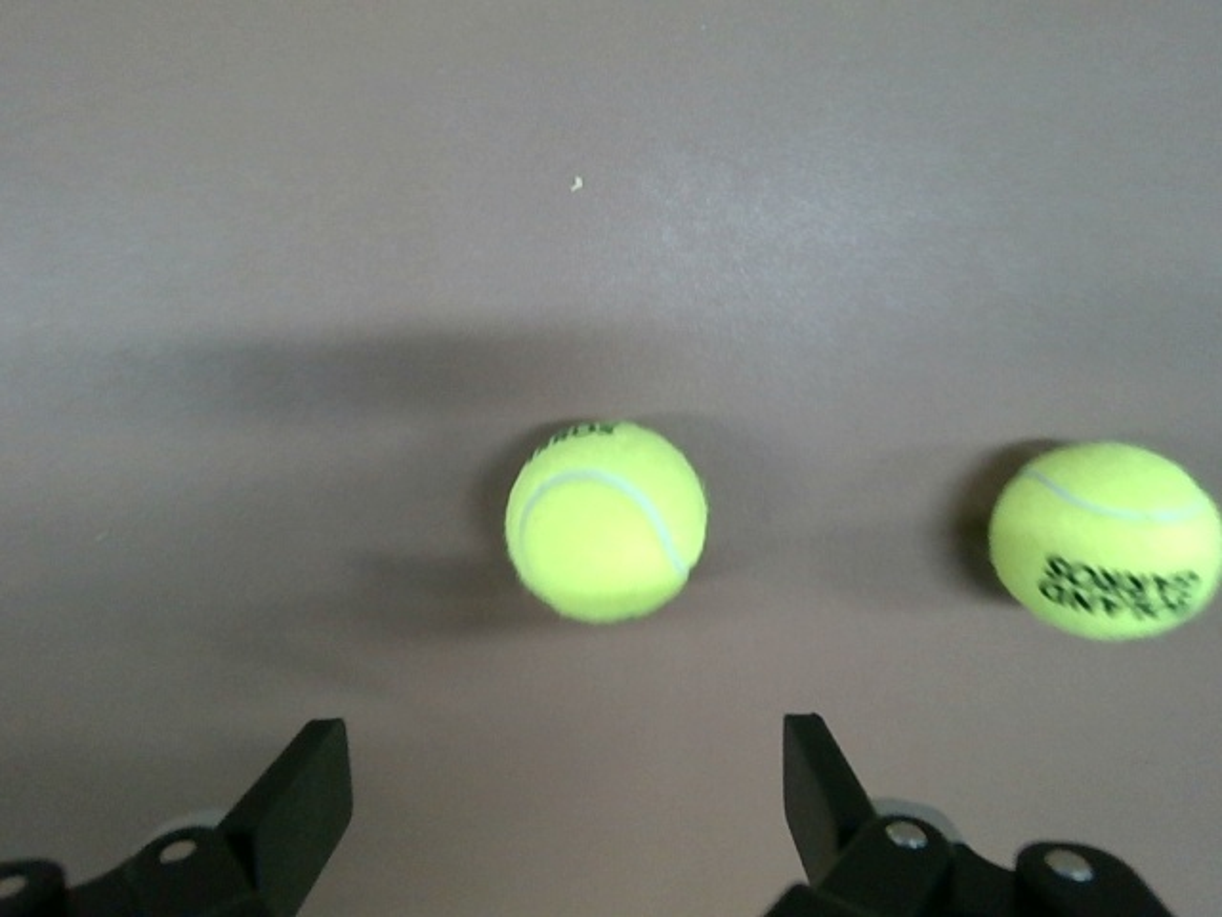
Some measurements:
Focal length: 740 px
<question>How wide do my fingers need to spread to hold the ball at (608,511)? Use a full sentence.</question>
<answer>The ball at (608,511) measures 6.5 cm across.</answer>
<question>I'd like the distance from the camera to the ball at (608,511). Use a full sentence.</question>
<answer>Relative to the camera, the ball at (608,511) sits at a depth of 22.6 cm.</answer>
